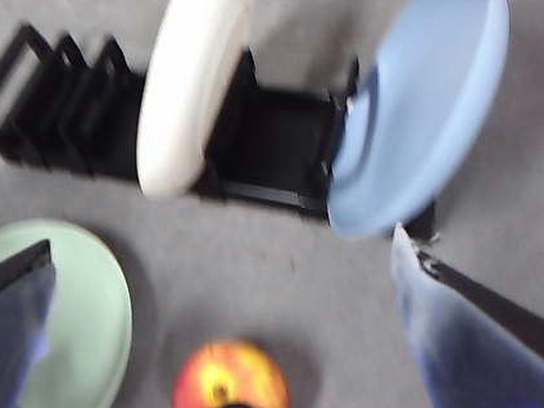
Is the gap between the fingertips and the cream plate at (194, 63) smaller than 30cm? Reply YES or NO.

YES

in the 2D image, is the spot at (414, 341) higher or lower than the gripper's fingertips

lower

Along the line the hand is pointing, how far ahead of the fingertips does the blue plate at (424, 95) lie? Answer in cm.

27.2cm

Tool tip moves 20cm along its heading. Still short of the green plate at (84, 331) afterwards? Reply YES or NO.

YES

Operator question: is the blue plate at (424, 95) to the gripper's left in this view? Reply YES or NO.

NO

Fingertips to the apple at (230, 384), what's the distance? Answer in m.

0.256m

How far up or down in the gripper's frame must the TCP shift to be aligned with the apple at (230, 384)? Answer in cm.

down by 19.6cm

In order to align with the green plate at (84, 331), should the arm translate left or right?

left

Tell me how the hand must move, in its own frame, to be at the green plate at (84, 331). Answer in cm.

left by 11.4cm, then down by 23.3cm, then forward by 26.0cm

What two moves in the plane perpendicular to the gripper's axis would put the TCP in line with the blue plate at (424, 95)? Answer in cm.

right by 13.7cm, then down by 4.2cm

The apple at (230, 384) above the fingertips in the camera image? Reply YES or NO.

NO

